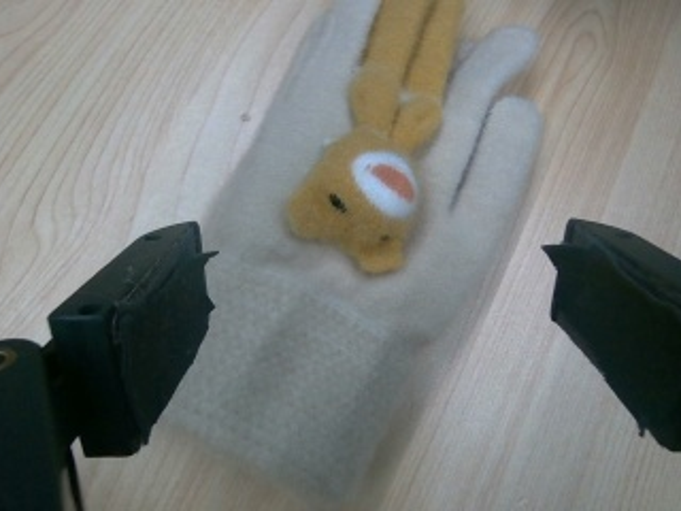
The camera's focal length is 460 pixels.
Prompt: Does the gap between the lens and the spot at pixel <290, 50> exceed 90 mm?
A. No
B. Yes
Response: B

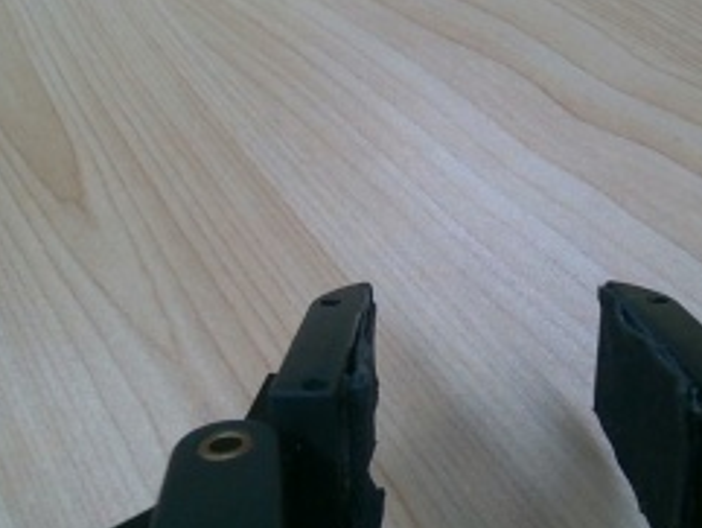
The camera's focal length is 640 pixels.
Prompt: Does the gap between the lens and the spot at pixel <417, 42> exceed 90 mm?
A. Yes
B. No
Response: A

